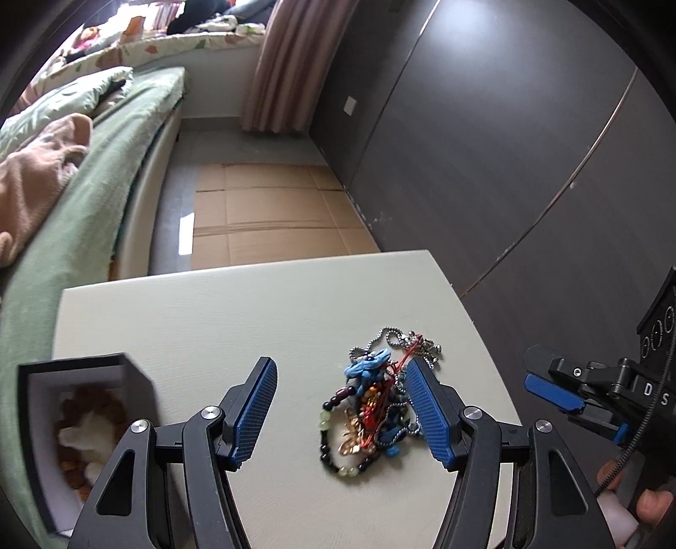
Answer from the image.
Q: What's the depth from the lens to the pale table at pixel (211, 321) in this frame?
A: about 192 mm
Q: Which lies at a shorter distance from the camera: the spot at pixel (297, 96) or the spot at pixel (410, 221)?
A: the spot at pixel (410, 221)
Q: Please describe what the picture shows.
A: A black gripper with blue pads is positioned over a pale table holding a tangled pile of beaded jewellery and cords, with an open dark box containing a brown and white plush item on the left.
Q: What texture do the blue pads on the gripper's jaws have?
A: A ridged texture
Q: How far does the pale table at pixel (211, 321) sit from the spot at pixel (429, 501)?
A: about 237 mm
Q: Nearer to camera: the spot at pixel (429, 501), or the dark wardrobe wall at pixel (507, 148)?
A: the spot at pixel (429, 501)
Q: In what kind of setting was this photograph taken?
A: The photograph was taken in a bedroom, with a bed along the left side and a curtain at the far end.
